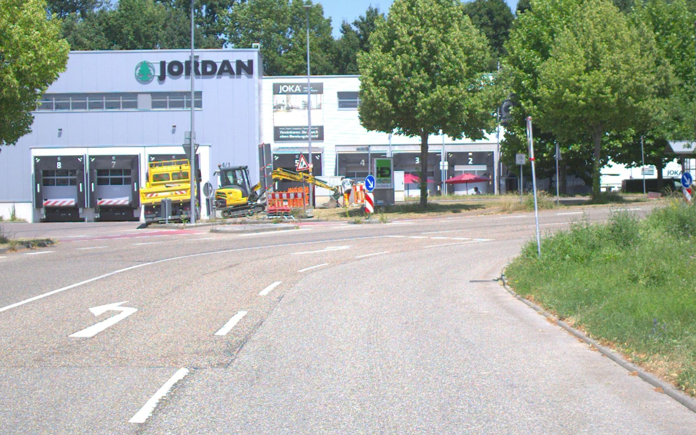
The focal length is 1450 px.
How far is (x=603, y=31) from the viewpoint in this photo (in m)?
62.8

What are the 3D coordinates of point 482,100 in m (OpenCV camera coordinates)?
(5.75, -4.97, 61.96)

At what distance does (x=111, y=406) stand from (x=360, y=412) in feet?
5.80

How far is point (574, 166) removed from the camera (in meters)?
75.9

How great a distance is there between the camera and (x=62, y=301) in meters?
19.4

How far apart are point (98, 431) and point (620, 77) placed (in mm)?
54138

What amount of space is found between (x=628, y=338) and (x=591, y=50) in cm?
4941

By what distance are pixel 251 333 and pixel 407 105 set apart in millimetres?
46974

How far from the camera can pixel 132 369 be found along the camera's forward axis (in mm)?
12314

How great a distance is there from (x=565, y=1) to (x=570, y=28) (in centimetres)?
326

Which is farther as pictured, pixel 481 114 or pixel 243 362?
pixel 481 114

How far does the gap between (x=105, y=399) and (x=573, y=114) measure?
180ft

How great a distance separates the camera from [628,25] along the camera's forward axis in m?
62.6

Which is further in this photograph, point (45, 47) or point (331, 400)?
point (45, 47)

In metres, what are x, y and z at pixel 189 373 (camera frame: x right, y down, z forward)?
(-1.33, 1.30, 12.15)

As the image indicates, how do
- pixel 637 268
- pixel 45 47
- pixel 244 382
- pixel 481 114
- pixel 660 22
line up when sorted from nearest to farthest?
pixel 244 382 → pixel 637 268 → pixel 45 47 → pixel 481 114 → pixel 660 22

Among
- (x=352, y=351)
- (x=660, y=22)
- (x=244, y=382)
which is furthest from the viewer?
(x=660, y=22)

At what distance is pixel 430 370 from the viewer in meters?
12.5

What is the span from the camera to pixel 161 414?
999 cm

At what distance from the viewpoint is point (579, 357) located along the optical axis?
1345 centimetres

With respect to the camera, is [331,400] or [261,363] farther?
[261,363]

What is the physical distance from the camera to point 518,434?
9111 millimetres

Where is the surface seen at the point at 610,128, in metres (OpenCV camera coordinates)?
(11.66, -3.92, 64.22)
